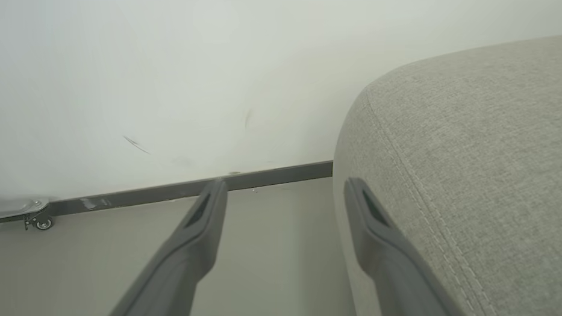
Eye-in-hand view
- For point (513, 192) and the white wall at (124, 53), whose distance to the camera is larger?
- the white wall at (124, 53)
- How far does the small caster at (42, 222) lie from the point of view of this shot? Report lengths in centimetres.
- Around 74.7 cm.
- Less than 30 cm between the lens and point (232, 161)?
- No
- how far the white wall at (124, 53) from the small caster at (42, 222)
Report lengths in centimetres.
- approx 52.4 cm
